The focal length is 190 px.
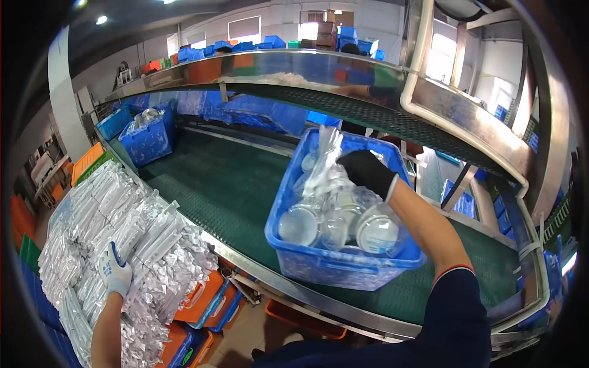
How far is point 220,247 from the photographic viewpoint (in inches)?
25.94

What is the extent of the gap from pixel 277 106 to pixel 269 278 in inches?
32.03

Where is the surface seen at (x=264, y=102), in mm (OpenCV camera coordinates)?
(-170, -473, 887)

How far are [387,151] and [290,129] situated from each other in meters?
0.652

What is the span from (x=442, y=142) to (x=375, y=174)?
282mm

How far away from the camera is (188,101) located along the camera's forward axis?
4.007 ft

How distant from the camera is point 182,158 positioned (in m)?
1.098

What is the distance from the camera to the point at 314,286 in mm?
568

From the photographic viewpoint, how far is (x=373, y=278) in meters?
0.437

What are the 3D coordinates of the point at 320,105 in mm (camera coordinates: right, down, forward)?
(70, -264, 517)

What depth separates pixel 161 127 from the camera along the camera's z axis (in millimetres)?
934

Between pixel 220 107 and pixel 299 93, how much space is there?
859 mm

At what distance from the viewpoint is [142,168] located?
3.366 feet

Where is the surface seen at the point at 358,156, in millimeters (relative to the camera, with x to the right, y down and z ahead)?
(141, -86, 414)

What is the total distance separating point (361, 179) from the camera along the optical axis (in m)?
0.393

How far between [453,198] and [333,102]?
0.780 meters

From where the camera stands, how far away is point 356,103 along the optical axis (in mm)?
554
